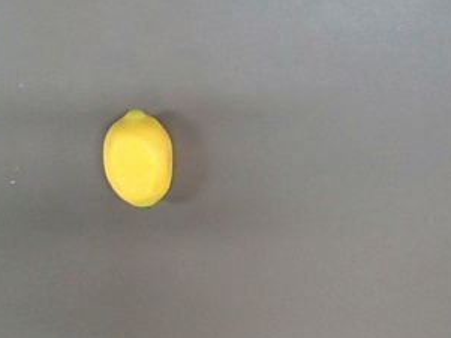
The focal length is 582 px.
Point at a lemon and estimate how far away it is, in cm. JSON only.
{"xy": [138, 157], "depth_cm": 52.1}
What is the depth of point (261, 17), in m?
0.543
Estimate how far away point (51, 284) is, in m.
0.601
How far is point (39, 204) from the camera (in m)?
0.583
